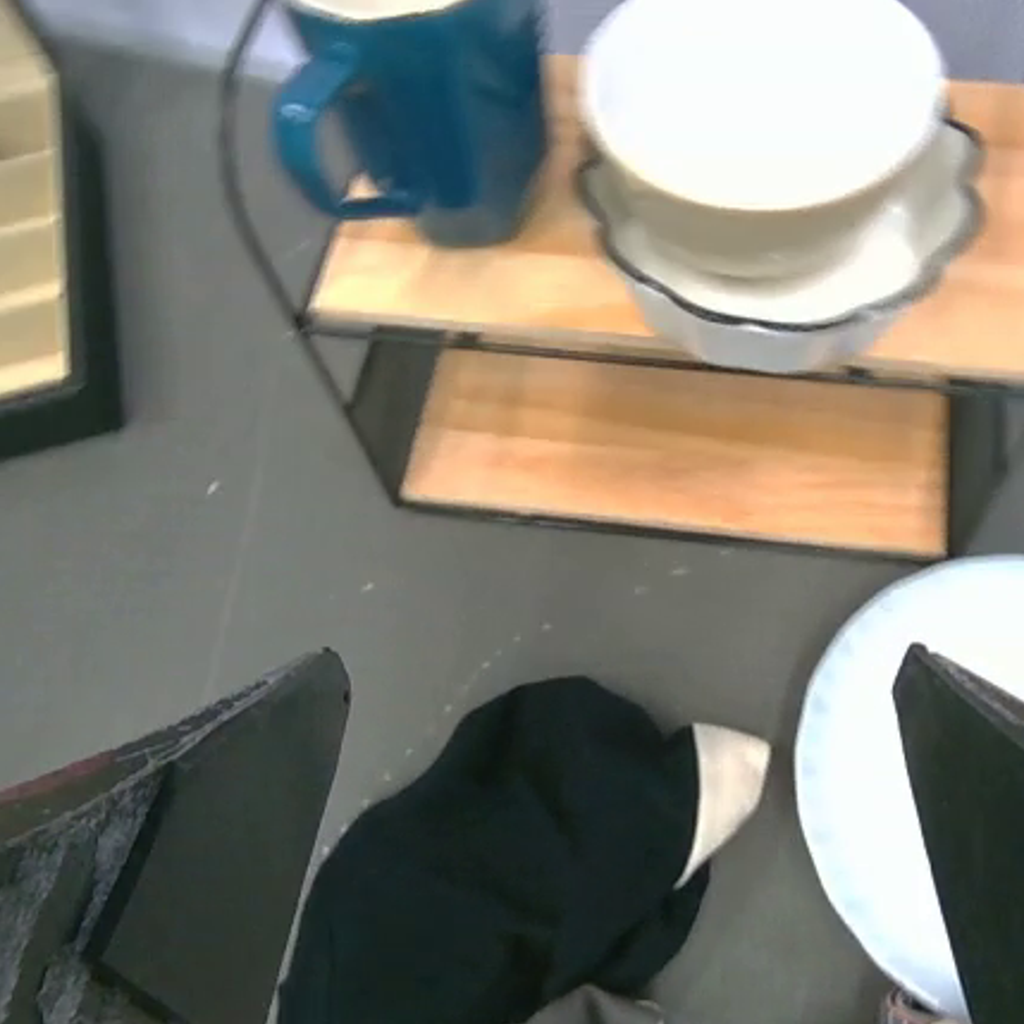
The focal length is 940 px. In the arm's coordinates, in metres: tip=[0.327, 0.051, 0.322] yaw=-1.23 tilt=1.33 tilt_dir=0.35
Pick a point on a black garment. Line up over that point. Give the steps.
Black garment: at (509, 884)
Where the gripper would land: (642, 872)
Offset right in the picture ≈ -0.056 m
Offset up in the picture ≈ -0.002 m
Picture right, in the arm's axes = (cos(yaw), sin(yaw)) = (cos(-1.23), sin(-1.23)) = (0.334, -0.942)
Picture up, in the arm's axes = (-sin(yaw), cos(yaw)) = (0.942, 0.334)
Move = offset right * picture right + offset up * picture up = -0.056 * (0.334, -0.942) + (-0.002) * (0.942, 0.334) = (-0.021, 0.052) m
Target = tip + move = (0.327, 0.051) + (-0.021, 0.052) = (0.306, 0.103) m
Length of the move = sqrt((-0.021)^2 + 0.052^2) = 0.056 m
Lined up before moving (within 0.02 m)? 0.056 >= 0.02, so no
